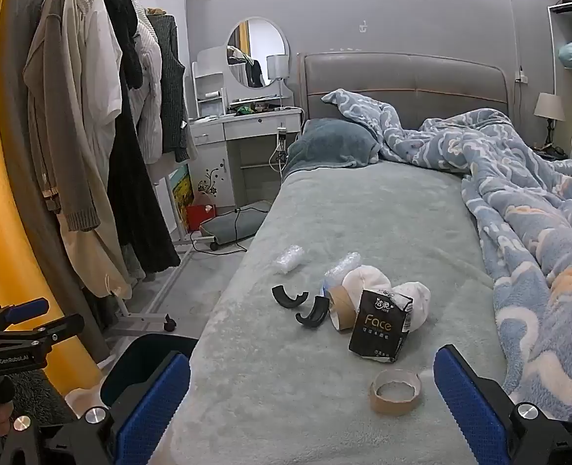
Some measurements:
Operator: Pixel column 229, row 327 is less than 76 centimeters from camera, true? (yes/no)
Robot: Yes
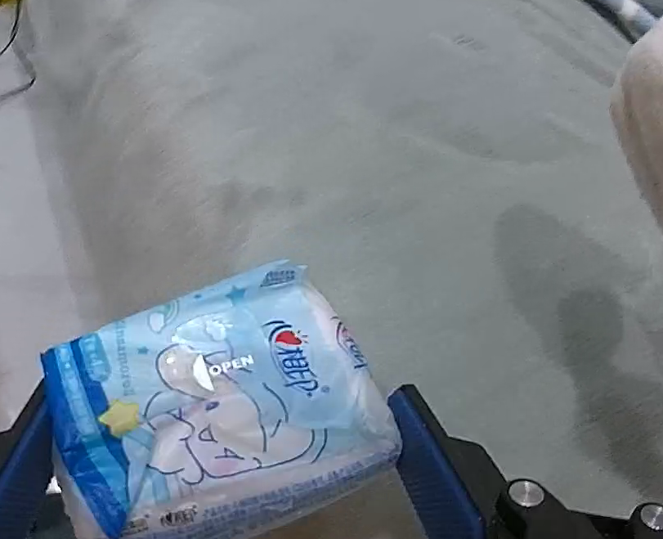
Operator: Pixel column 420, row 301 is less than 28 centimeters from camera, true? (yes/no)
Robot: Yes
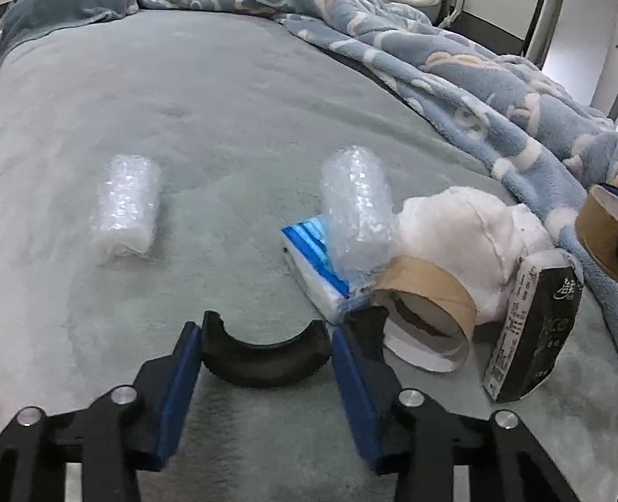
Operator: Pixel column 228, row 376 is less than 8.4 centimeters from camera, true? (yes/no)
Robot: No
